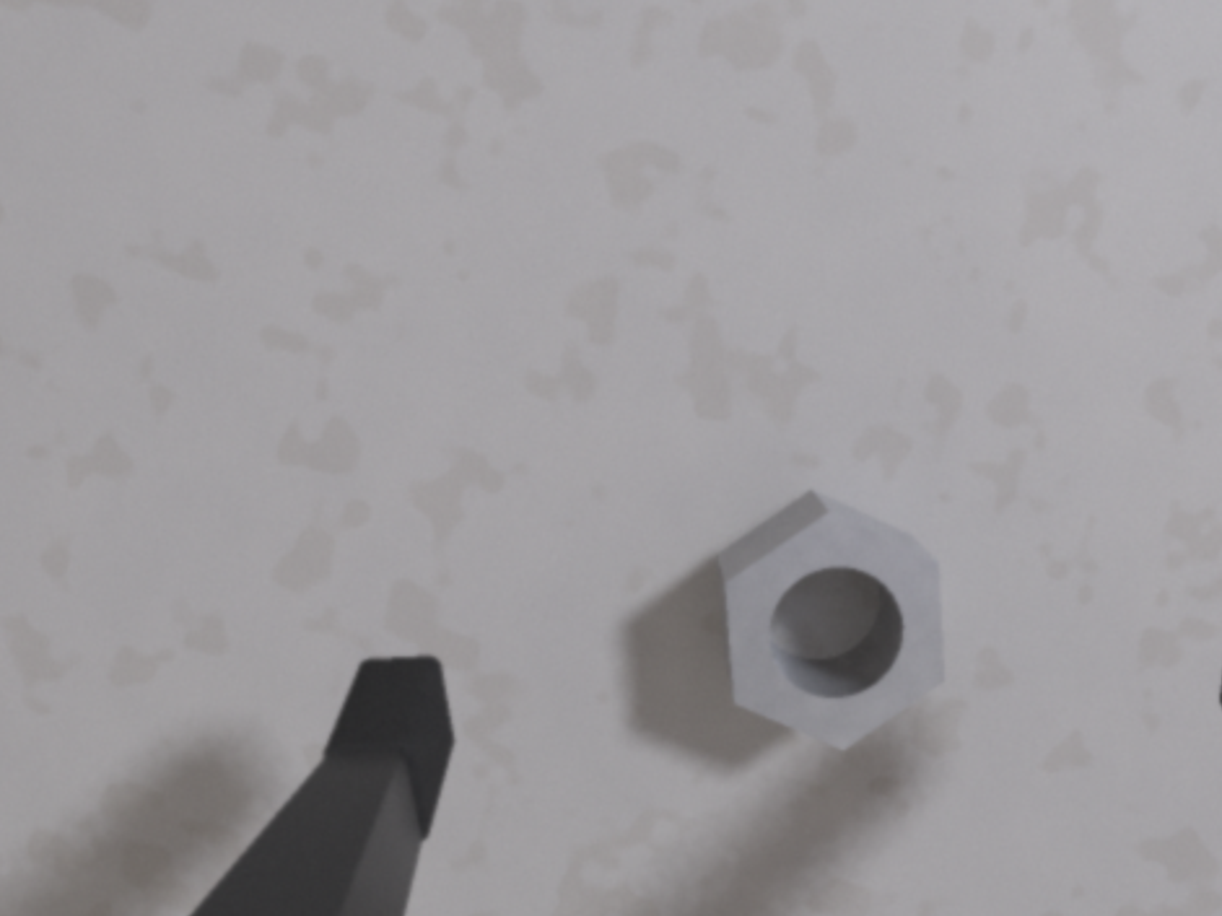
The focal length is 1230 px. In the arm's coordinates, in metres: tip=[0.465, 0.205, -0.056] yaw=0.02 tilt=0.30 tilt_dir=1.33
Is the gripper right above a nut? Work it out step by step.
Nut: at (852, 675)
Going straight down, the gripper lands at: (795, 591)
Offset right in the picture: about 0.006 m
Offset up in the picture: about -0.009 m
Picture right, in the arm's axes = (cos(yaw), sin(yaw)) = (cos(0.02), sin(0.02)) = (1.000, 0.020)
Picture up, in the arm's axes = (-sin(yaw), cos(yaw)) = (-0.020, 1.000)
Move = offset right * picture right + offset up * picture up = 0.006 * (1.000, 0.020) + (-0.009) * (-0.020, 1.000) = (0.006, -0.009) m
New position = tip + move = (0.465, 0.205) + (0.006, -0.009) = (0.471, 0.196) m
Distance to move = sqrt(0.006^2 + (-0.009)^2) = 0.011 m
Lined up (within 0.02 m)? 0.011 < 0.02, so yes
